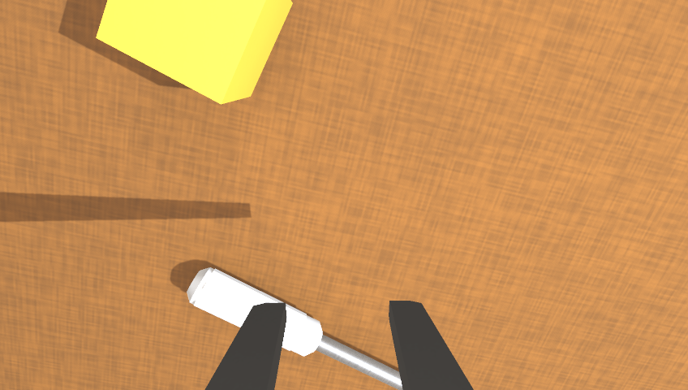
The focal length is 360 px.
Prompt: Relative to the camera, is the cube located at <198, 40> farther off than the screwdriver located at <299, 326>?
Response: No.

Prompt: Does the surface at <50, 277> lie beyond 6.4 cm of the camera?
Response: Yes.

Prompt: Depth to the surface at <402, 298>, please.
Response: About 16.2 cm.

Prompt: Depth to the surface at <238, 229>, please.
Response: About 15.0 cm.

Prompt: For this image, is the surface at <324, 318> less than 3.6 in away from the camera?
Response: No.

